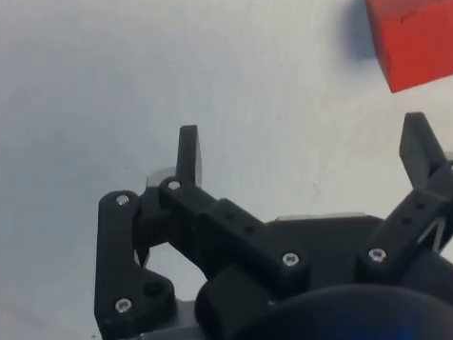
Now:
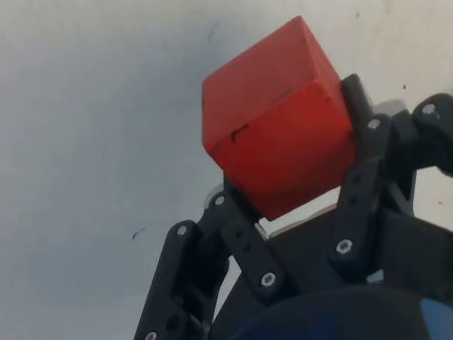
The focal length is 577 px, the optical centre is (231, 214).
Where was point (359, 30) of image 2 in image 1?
out of view
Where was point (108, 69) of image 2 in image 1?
[260, 47]
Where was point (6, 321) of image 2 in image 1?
[62, 271]
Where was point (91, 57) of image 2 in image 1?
[250, 34]
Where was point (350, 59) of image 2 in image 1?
out of view
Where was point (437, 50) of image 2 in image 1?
out of view
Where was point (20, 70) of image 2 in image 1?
[182, 32]
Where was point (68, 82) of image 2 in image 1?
[220, 52]
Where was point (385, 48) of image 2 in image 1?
out of view
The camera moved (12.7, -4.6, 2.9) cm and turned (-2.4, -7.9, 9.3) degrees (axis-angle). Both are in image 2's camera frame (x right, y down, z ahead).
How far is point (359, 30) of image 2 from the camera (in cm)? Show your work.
In image 1: out of view, so can't triangulate
Depth by eye ≈ 33.4 cm
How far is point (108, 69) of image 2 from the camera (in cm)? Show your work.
In image 1: (260, 47)
Lens distortion: small
With the camera's turn undone = (260, 47) rotated by (2.4, 7.9, -9.3) degrees = (311, 9)
Disparity in x = 311 - 108 = 203 px
Pixels from centre = 311 - 231 = 80 px
Depth = (focal length · move right - pixels from centre · move ahead) / disparity = (577 · 12.7 - 80 · 2.9) / 203 = (7327.9 - 232) / 203 = 7095.9 / 203 = 35.0 cm
